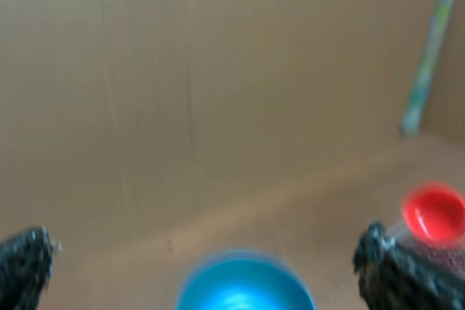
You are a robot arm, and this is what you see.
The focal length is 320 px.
The end-effector-frame vertical offset from the gripper line to the bowl seen at column 242, row 280 comes out to 0.318 m down.
Depth-wise, along the approach, the bowl seen at column 242, row 280 lies in front of the fingers by 0.246 m.
Straight-line range from the fingertips to the red scoop: 0.400 m.
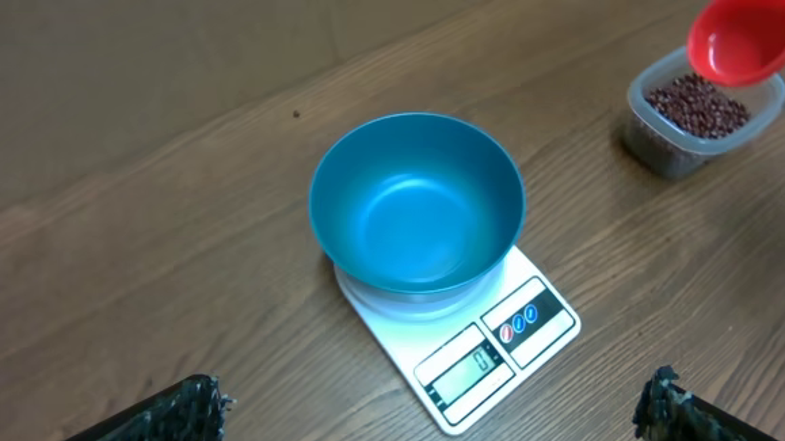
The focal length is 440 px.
The end-effector-frame vertical offset from the gripper line to the scoop seen at column 749, row 33 comes out to 0.071 m up.
Depth-wise, along the approach, the scale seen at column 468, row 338 lies in front of the fingers by 0.226 m.
Straight-line range from the fingertips to the display: 0.274 m.
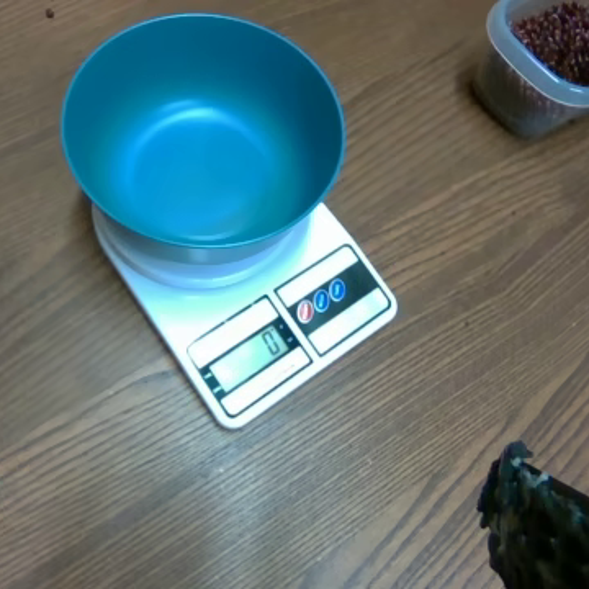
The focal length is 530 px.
Depth-wise, along the approach, the display lies in front of the fingers by 0.230 m.
